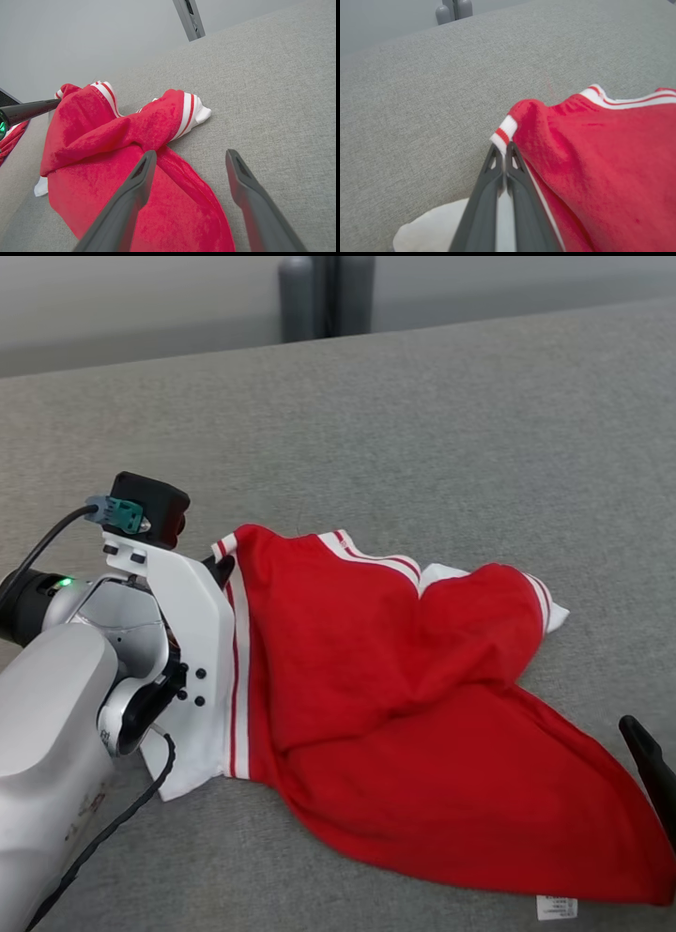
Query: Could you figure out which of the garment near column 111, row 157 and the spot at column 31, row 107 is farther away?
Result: the spot at column 31, row 107
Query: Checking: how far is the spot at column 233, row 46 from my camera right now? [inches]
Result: 11.7 inches
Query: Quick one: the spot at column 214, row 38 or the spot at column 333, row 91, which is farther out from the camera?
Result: the spot at column 214, row 38
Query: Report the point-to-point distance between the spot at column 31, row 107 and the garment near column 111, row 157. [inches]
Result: 6.0 inches
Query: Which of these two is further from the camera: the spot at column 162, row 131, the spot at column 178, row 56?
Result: the spot at column 178, row 56
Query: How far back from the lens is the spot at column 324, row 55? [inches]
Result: 7.7 inches
